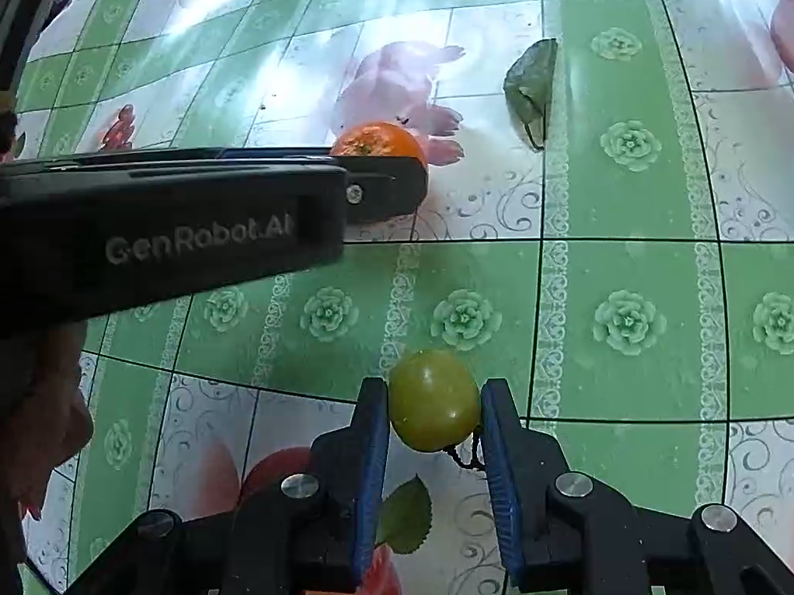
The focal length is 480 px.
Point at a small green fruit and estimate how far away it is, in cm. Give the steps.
Position in the image: (435, 399)
Edges: (431, 350), (436, 450)
Size in pixels = √((436 − 431)² + (450 − 350)²) = 100 px
Real size ≈ 2.5 cm
Depth = focal length × real size / size in pixels = 480 × 2.5 / 100 = 12.0 cm
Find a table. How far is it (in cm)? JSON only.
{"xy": [639, 312], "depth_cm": 13.7}
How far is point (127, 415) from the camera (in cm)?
17.9
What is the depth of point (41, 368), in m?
0.08
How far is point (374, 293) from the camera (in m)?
0.17
